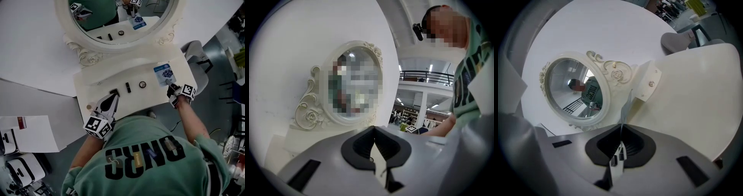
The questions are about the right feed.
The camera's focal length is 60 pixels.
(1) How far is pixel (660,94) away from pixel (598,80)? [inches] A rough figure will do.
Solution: 13 inches
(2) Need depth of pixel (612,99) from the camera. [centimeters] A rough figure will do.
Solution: 38 centimeters
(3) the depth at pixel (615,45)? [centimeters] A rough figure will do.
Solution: 28 centimeters
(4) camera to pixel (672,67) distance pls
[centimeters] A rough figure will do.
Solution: 19 centimeters
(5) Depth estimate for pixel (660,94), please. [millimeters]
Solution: 215 millimeters
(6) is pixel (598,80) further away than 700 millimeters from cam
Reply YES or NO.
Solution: NO
